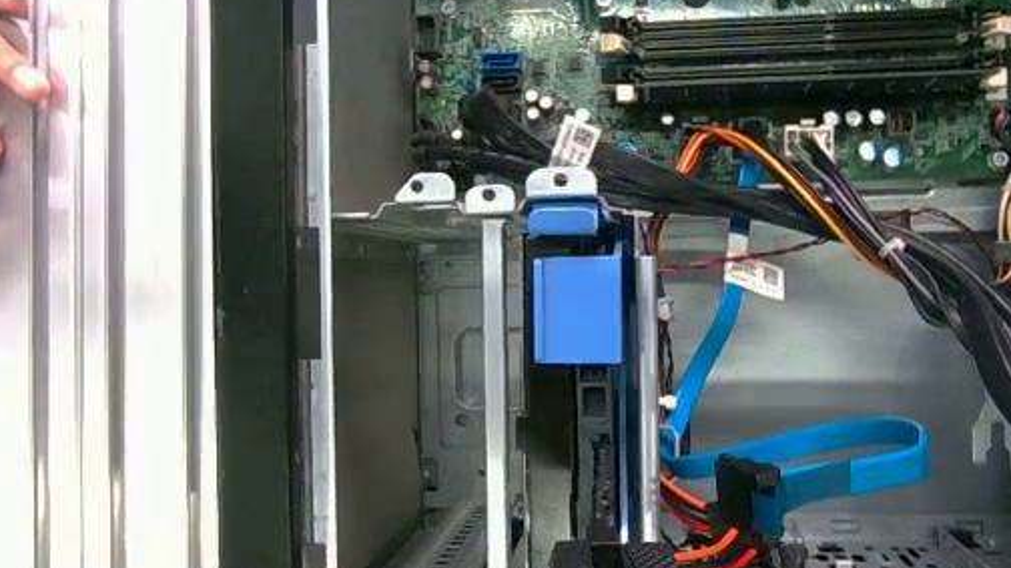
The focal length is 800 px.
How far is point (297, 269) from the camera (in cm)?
19.2
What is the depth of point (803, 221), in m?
0.28
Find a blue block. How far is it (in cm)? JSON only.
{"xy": [576, 290], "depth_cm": 19.7}
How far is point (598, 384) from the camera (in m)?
0.20
